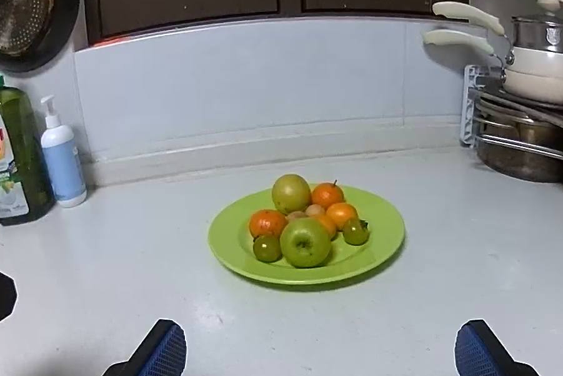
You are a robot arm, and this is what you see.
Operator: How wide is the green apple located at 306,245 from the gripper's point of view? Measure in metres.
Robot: 0.046 m.
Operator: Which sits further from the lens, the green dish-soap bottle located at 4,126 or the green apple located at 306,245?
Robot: The green dish-soap bottle.
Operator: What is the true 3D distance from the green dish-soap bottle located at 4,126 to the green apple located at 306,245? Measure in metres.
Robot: 0.498 m.
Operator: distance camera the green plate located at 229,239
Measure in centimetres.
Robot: 41.9 cm.
